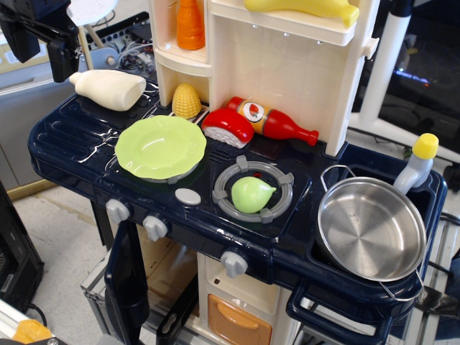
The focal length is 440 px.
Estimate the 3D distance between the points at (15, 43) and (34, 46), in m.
0.026
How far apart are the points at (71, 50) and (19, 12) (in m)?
0.057
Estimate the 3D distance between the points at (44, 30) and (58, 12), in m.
0.024
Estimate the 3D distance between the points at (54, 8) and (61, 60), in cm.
4.8
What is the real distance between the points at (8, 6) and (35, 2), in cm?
4.1
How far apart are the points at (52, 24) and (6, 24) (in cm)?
6.1
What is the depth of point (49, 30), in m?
0.421
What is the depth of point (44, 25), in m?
0.398
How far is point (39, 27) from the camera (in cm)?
42.1
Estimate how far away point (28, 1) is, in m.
0.385
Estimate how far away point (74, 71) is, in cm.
45.4
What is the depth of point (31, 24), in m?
0.423
